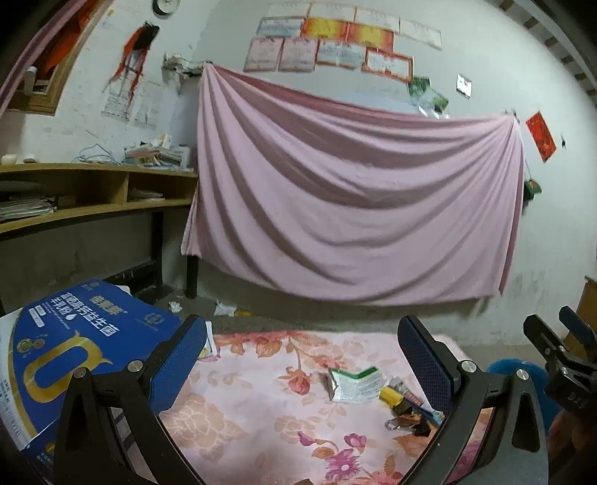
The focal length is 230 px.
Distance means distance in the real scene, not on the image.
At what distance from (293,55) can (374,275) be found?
4.145 feet

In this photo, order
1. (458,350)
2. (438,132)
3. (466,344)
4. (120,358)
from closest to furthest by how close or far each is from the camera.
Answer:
1. (120,358)
2. (458,350)
3. (438,132)
4. (466,344)

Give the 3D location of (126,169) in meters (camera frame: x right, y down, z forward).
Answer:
(-0.563, -0.265, 0.553)

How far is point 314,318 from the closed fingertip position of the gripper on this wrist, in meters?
1.14

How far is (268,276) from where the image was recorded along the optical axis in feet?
3.47

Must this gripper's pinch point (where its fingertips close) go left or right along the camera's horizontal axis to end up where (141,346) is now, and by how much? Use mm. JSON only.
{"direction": "left", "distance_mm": 112}

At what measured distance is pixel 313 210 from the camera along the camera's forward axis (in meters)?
1.04

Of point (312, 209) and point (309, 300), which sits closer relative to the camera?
point (312, 209)

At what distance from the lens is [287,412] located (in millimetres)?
173

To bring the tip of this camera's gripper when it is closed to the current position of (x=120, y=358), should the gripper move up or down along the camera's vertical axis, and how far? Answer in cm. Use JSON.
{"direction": "down", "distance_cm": 3.6}

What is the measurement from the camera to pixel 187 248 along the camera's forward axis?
42.39 inches

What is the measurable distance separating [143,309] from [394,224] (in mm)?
1043

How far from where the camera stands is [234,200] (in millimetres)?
1016

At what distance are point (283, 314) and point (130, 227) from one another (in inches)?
39.34

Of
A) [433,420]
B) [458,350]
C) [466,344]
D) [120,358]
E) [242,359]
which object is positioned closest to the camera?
[120,358]

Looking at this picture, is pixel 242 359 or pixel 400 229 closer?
pixel 242 359

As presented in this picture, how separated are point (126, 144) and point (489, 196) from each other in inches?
74.66

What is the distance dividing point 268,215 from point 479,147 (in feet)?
3.91

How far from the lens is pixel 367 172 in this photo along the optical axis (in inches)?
38.74

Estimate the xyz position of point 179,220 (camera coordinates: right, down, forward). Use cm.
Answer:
(-70.2, -18.0, 120.5)

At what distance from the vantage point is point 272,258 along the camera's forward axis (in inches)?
41.46

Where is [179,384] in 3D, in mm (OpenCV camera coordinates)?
(-48, 53, 71)

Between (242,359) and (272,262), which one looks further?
(272,262)

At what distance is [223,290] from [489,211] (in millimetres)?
1551

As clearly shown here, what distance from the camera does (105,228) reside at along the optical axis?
826 millimetres

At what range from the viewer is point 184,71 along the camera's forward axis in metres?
0.94

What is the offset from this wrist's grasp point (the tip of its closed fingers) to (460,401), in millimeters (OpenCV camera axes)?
(48, 10, -87)
